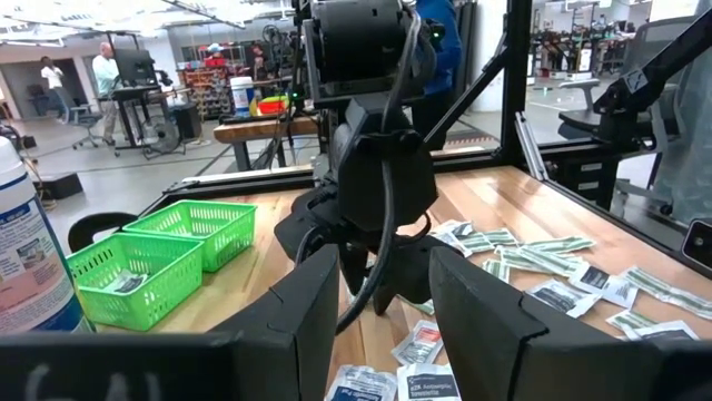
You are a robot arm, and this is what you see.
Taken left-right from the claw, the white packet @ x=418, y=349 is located 0.043 m right.
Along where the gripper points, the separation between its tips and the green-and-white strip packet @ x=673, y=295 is 0.204 m.
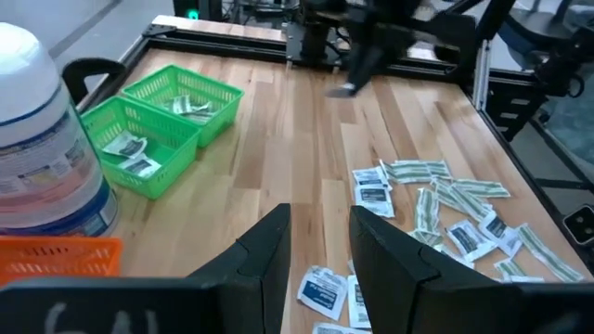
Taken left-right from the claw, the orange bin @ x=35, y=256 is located 0.271 m left.
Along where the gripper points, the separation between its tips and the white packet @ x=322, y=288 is 0.179 m.
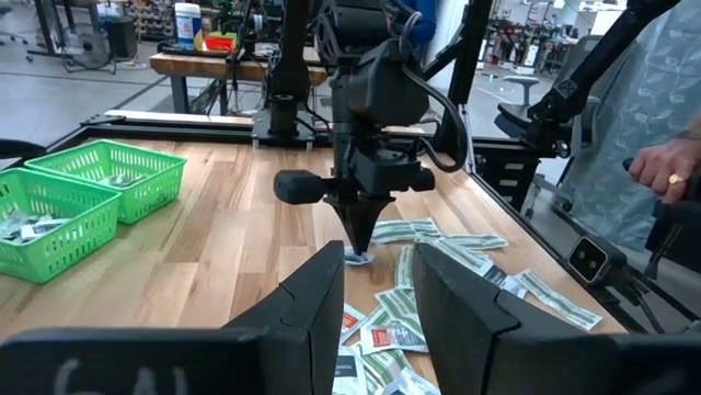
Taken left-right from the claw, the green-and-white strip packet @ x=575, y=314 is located 0.232 m right.
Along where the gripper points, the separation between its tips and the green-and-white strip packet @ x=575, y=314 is 0.224 m.
